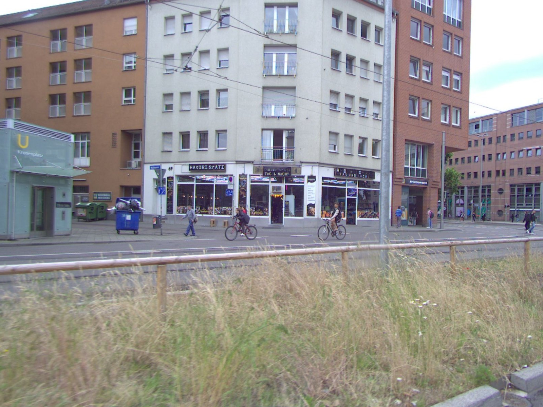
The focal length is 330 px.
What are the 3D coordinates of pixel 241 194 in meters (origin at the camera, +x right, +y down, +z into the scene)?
(-2.16, -0.61, 24.43)

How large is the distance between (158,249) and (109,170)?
68.7 ft

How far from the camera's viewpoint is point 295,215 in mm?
24251

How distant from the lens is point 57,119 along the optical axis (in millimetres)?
30233

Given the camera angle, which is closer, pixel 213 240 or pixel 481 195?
pixel 213 240

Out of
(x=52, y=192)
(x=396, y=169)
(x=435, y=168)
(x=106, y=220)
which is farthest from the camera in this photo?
(x=435, y=168)

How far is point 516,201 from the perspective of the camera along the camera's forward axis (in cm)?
6066

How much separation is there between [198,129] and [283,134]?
6.71 meters

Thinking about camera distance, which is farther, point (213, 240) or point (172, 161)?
point (172, 161)

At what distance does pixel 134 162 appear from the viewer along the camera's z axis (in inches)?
1145

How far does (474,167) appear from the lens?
67.1 m

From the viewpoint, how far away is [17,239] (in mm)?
12652

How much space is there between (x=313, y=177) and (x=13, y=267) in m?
18.9

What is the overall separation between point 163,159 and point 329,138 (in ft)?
42.6

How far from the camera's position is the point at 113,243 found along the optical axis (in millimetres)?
12308

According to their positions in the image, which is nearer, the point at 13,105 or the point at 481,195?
the point at 13,105

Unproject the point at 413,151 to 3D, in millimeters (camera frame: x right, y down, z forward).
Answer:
(12997, -4565, 30023)

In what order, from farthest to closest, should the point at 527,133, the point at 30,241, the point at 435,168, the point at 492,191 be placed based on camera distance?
the point at 492,191
the point at 527,133
the point at 435,168
the point at 30,241

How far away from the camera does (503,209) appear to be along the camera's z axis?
6181 cm

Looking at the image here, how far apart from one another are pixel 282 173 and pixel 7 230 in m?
15.7

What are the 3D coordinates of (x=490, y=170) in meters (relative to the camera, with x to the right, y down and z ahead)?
(43.11, -6.21, 64.20)

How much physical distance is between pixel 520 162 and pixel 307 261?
2775 inches

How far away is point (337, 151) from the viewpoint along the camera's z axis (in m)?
25.0
